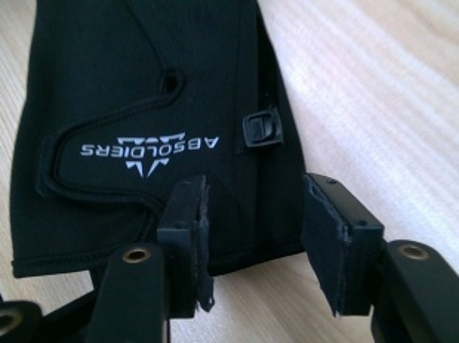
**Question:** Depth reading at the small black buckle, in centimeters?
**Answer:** 10.9cm.

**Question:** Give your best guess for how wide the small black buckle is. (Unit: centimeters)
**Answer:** 1.2cm.

